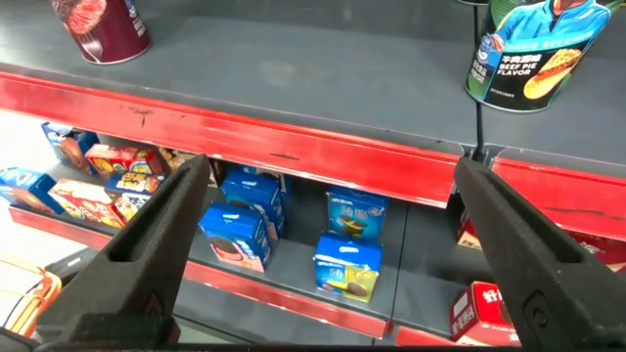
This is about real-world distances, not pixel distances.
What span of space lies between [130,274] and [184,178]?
0.129ft

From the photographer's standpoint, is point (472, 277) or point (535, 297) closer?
point (535, 297)

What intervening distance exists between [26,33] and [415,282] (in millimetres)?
669

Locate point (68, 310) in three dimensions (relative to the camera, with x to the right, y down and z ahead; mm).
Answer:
(-49, 27, 64)

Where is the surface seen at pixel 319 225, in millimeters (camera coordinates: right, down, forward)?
(14, 102, 660)

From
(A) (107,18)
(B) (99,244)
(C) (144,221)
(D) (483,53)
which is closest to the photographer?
(C) (144,221)

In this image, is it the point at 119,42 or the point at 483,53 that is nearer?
the point at 483,53

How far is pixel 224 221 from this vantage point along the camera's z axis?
0.52 meters

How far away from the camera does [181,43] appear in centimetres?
33.4

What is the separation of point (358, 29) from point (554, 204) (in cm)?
24.1

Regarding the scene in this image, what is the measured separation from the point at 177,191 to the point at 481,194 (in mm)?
97

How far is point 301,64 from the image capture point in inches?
11.70

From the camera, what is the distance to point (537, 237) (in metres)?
0.08

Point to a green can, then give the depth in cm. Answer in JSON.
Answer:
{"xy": [528, 49], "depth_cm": 20.5}

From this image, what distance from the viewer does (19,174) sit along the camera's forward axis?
2.187ft

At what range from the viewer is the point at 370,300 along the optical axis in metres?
0.57

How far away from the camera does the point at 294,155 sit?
0.836 ft

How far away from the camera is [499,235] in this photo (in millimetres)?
93
